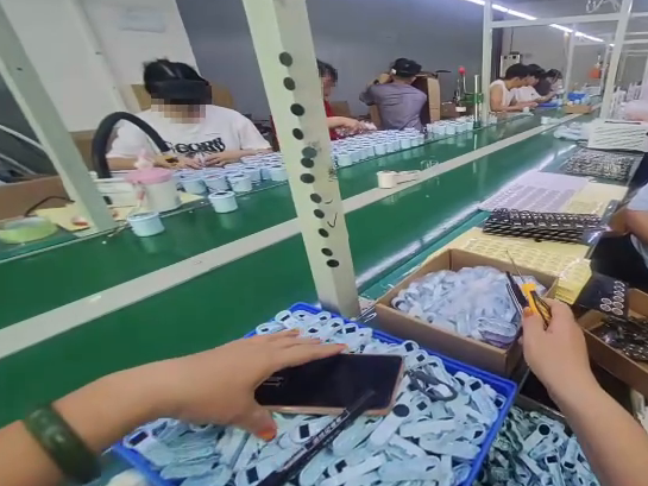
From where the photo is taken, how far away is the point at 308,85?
14.53 inches

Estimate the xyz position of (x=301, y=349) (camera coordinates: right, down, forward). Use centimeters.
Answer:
(-1.5, 13.4, 41.7)

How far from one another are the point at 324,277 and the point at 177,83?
4.192 feet

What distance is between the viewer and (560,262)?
1.862 ft

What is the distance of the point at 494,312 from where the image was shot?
0.456 meters

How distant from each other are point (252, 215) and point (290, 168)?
2.681ft

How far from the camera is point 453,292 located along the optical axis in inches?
20.03

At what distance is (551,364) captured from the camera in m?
0.331

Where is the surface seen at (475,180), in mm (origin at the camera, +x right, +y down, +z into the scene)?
(1088, -602, 2590)

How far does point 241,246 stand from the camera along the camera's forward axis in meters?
0.806

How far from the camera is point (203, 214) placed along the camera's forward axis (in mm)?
1611

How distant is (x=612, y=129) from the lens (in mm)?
1294

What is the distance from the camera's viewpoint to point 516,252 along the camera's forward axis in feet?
2.030

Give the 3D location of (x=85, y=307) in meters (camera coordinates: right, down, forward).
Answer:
(-0.357, 0.126, 0.799)

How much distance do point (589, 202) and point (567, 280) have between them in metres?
0.517
